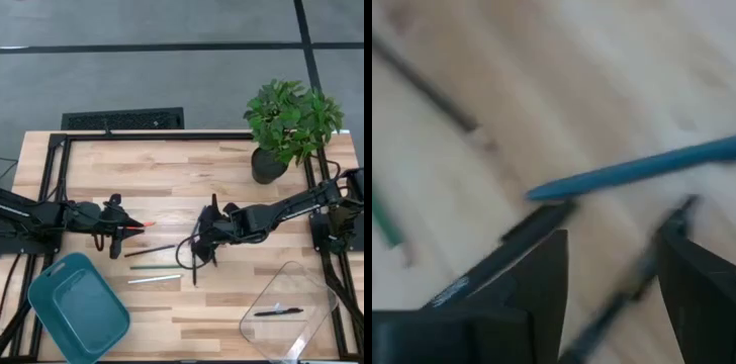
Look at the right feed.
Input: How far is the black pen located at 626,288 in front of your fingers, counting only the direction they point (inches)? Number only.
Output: 1.1
